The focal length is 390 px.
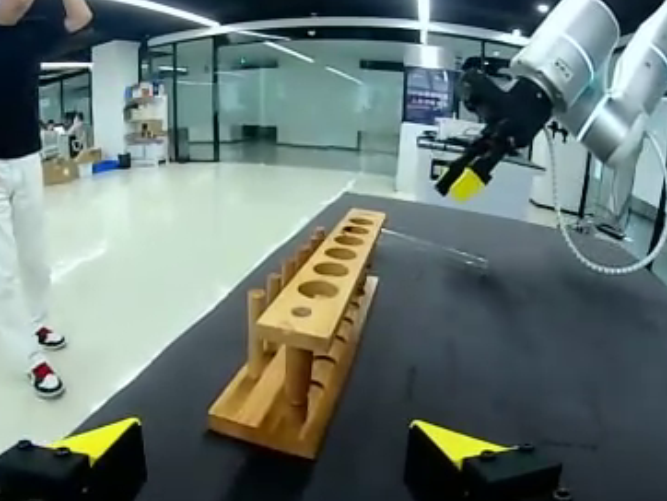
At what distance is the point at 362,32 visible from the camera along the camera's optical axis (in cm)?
531.8

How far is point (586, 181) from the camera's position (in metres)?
4.121

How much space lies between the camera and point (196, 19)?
458.9cm

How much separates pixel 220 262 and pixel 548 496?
8.533 feet

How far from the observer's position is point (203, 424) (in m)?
0.222

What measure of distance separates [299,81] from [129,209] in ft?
11.336

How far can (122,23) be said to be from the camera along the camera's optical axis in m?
4.321

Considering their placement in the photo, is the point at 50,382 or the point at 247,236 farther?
the point at 247,236

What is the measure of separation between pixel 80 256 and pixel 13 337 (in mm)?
1620

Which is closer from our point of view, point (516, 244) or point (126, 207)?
point (516, 244)

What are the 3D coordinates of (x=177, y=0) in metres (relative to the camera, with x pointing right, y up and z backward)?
(-1.919, 3.371, -4.058)

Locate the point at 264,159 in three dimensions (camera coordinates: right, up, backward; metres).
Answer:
(-1.059, 1.443, -5.917)

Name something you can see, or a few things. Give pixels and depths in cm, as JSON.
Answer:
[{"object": "rack", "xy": [310, 323], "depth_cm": 18.9}]

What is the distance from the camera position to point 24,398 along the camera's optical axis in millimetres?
1107

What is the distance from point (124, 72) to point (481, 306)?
688.2 centimetres

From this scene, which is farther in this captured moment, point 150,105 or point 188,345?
point 150,105

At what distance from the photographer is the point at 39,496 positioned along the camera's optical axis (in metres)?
0.054

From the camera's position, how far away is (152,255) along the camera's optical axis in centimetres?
260.7
